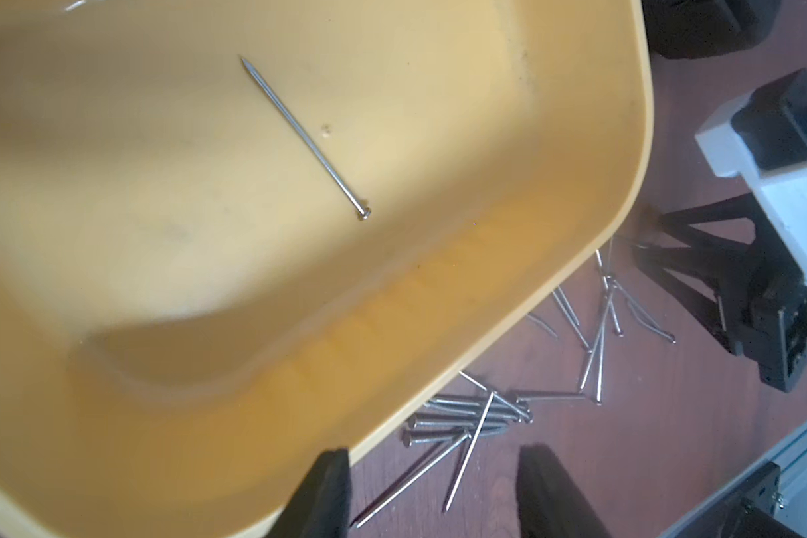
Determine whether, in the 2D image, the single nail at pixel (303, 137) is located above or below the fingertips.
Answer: above
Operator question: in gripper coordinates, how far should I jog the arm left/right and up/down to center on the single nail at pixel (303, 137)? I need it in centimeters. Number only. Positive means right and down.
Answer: [-5.4, -3.1]
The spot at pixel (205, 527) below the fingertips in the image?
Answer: yes
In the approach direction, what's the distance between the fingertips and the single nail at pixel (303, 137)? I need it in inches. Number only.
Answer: 4.4
